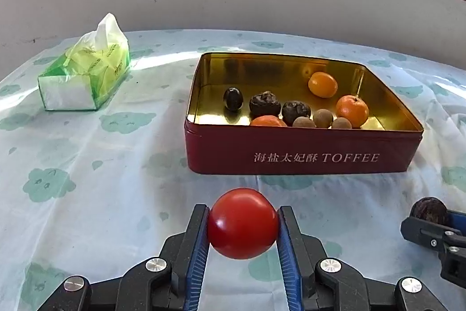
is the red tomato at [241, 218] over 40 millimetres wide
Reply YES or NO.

NO.

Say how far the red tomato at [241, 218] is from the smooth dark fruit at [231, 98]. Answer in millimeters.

Roughly 229 millimetres.

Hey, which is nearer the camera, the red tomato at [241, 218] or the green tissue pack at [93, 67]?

The red tomato.

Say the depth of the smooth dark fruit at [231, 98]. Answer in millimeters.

Roughly 319 millimetres.

